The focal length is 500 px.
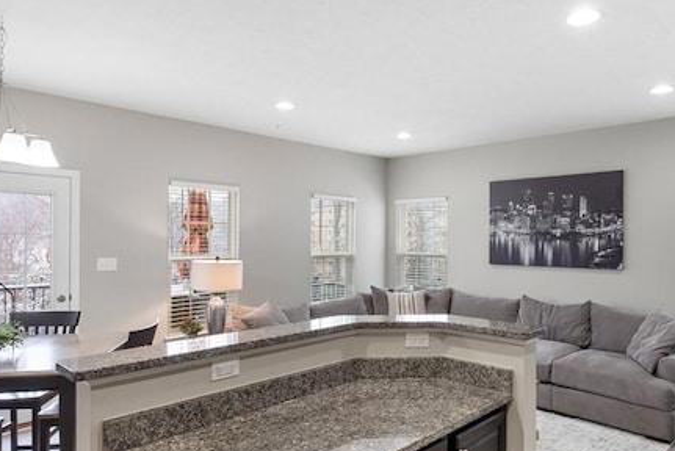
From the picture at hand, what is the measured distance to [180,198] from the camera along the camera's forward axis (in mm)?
5139

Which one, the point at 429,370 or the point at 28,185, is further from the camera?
the point at 28,185

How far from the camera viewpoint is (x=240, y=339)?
71.0 inches

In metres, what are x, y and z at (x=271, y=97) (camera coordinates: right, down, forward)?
(-0.53, -1.04, 4.21)

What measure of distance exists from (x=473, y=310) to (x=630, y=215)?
6.35ft

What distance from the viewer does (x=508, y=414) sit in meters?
1.95

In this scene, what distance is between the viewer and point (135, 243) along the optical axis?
15.6 feet

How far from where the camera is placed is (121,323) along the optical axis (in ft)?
15.3

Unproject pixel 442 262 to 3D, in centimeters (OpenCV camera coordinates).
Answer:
(140, 50, 648)

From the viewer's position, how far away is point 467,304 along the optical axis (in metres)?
5.70

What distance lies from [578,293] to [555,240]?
0.62 metres

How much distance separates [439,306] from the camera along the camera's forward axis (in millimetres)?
5965

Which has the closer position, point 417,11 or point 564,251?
point 417,11

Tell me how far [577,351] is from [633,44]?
281 centimetres

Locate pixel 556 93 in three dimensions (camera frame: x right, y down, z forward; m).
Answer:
(1.73, -1.04, 3.84)

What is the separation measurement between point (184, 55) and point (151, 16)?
56cm

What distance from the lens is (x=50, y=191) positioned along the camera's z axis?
14.1 feet

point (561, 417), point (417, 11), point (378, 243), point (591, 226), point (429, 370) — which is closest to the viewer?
point (429, 370)

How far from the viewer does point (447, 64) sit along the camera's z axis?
131 inches

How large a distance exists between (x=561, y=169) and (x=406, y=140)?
1.75 metres

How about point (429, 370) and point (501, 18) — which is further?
point (501, 18)

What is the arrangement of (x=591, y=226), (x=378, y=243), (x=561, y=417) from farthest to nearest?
(x=378, y=243) > (x=591, y=226) > (x=561, y=417)

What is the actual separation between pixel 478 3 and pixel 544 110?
87.4 inches
